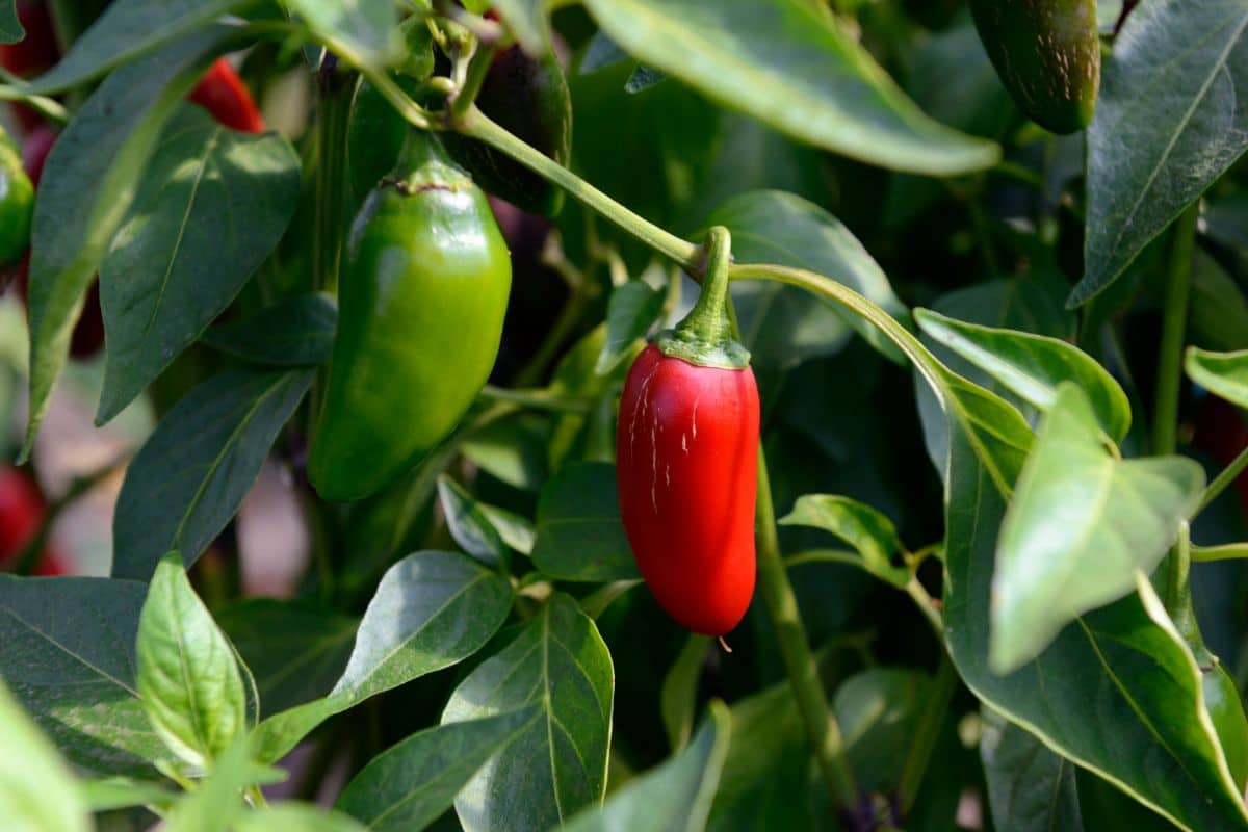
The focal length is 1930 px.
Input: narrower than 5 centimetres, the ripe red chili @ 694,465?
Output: Yep.
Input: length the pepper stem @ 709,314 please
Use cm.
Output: 2.9
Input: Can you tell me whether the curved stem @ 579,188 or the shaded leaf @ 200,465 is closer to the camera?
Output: curved stem
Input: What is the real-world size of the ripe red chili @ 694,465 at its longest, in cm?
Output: 8.3
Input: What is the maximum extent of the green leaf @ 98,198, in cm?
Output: 9.0
